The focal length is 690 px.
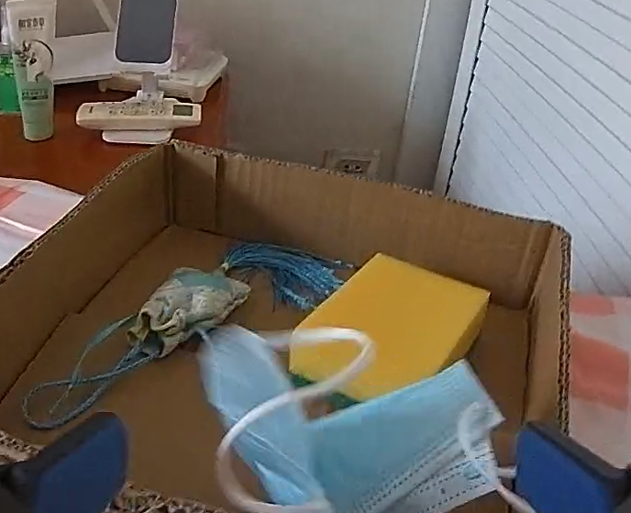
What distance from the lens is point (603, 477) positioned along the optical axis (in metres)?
0.106

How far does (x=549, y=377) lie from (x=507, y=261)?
117 mm

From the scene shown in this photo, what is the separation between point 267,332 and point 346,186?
9.7 centimetres

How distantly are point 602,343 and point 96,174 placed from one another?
0.473m

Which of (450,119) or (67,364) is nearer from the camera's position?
(67,364)

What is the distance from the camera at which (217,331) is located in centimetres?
34.9

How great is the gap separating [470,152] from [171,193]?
1.892 feet

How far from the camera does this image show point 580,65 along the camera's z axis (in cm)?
60.6

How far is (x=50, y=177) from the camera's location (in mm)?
621

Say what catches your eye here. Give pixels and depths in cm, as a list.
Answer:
- blue face mask (357,447): 23.2 cm
- yellow sponge (398,323): 32.5 cm
- small tasselled pouch (187,318): 33.0 cm

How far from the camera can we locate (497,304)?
402 millimetres

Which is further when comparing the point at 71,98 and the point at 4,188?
the point at 71,98

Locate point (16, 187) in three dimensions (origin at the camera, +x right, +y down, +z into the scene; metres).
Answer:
(-0.229, -0.053, 0.488)

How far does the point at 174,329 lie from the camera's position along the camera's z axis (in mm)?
325

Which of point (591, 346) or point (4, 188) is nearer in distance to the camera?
point (591, 346)

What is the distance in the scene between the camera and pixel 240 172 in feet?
1.346

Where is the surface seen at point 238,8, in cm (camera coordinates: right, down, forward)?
(-10.5, -33.9, 89.3)

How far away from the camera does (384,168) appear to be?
1.056m
